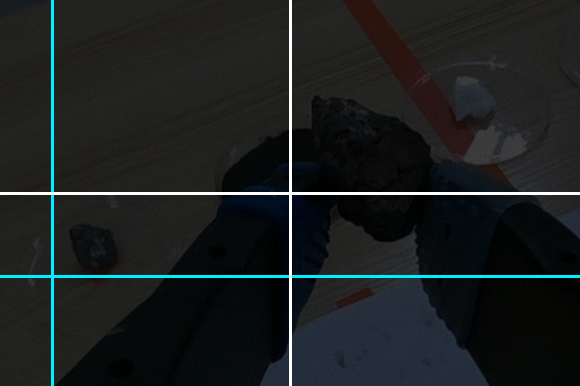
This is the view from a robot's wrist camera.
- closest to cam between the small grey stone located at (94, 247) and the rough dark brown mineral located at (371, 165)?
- Of the small grey stone located at (94, 247) and the rough dark brown mineral located at (371, 165), the shallower in depth is the rough dark brown mineral.
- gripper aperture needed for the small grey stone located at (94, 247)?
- The breadth of the small grey stone located at (94, 247) is about 2.3 cm.
